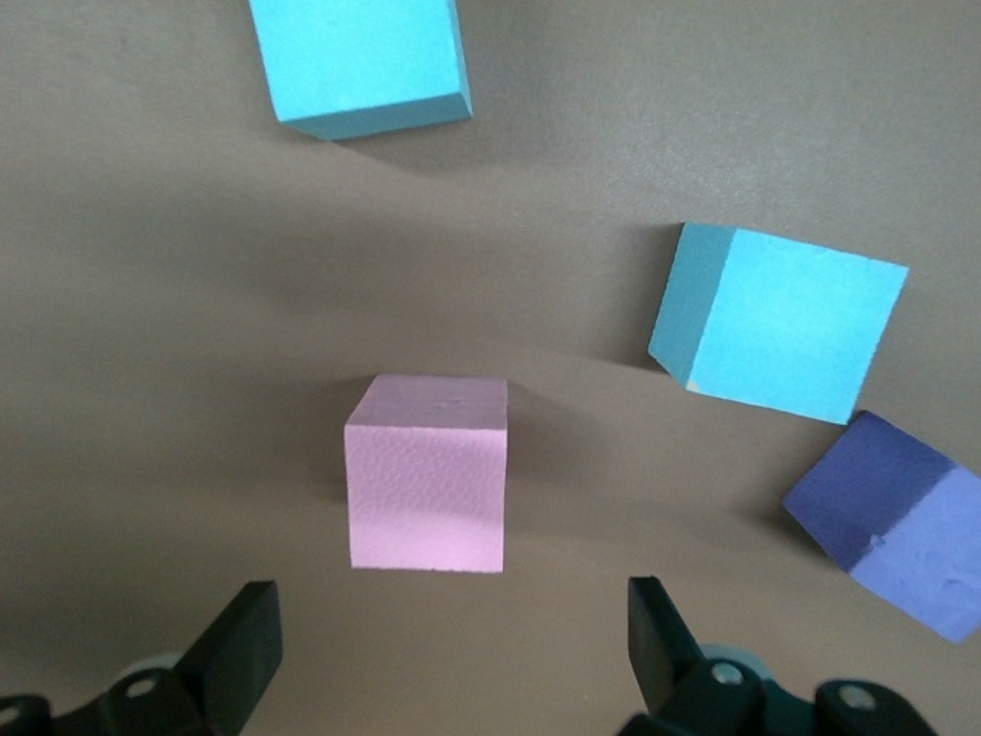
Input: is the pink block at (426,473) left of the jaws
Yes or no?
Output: yes
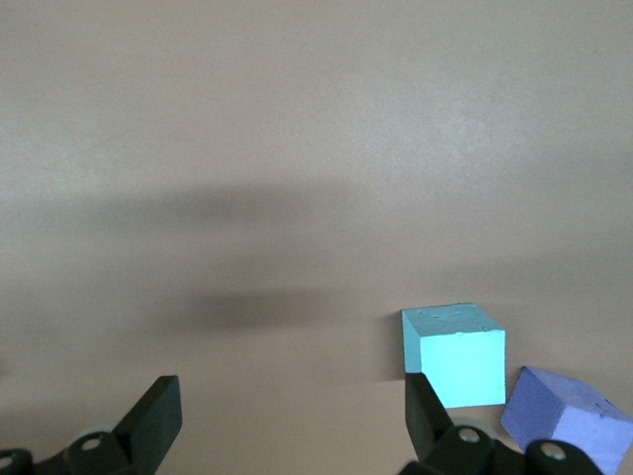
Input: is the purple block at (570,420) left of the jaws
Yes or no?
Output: no
